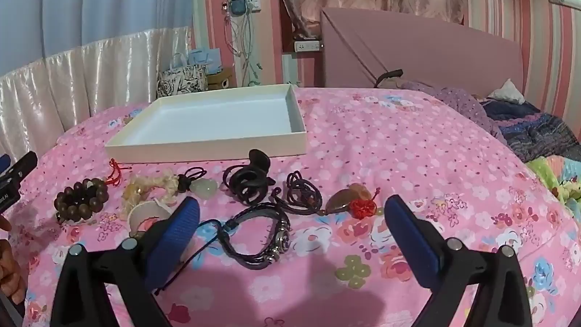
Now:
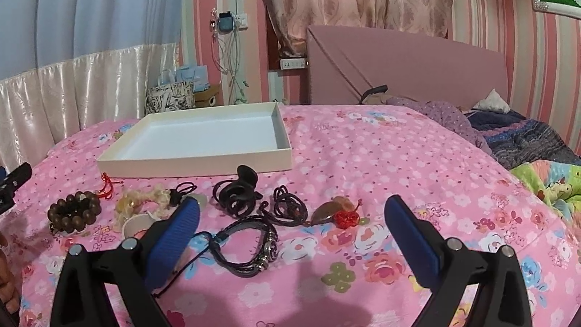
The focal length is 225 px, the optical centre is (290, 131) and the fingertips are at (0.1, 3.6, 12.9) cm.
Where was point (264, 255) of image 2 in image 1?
[276, 247]
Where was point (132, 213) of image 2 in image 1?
[139, 200]
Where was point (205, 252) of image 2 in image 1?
[213, 241]
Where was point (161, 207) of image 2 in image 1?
[169, 193]
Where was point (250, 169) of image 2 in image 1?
[262, 153]
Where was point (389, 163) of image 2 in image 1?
[407, 149]
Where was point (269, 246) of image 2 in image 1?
[280, 237]
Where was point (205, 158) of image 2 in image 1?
[216, 141]
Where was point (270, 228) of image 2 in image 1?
[282, 216]
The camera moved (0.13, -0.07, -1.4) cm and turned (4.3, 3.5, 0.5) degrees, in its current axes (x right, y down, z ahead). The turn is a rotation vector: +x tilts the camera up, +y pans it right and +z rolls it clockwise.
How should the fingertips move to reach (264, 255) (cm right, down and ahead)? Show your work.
In image 1: (276, 247)
Lens distortion: too large to triangulate
Depth by eye ≈ 17.0 cm
Right of the camera ≈ -2.2 cm
Down from the camera ≈ 10.6 cm
From the fingertips = (right, down, depth) - fingertips = (-2.2, 10.6, 17.0) - (0.1, 3.6, 12.9) = (-2.3, 7.0, 4.1) cm
Would closing now pinch that exact spot? no
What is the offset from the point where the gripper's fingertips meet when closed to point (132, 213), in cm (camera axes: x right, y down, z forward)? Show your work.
In image 1: (139, 200)
Lens distortion: too large to triangulate
Depth by eye ≈ 19.3 cm
Right of the camera ≈ -17.7 cm
Down from the camera ≈ 9.1 cm
From the fingertips = (right, down, depth) - fingertips = (-17.7, 9.1, 19.3) - (0.1, 3.6, 12.9) = (-17.8, 5.5, 6.4) cm
Would closing now pinch that exact spot? no
